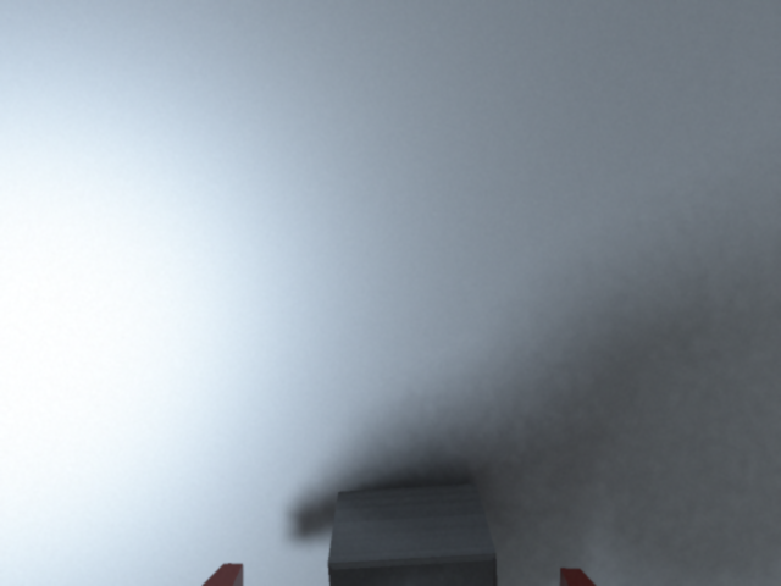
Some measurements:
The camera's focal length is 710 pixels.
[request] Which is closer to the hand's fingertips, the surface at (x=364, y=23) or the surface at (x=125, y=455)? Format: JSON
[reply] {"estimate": "surface at (x=125, y=455)"}
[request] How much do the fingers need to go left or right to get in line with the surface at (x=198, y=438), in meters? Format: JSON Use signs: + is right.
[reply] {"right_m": -0.050}
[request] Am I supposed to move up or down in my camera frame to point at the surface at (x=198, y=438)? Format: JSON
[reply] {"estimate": "up"}
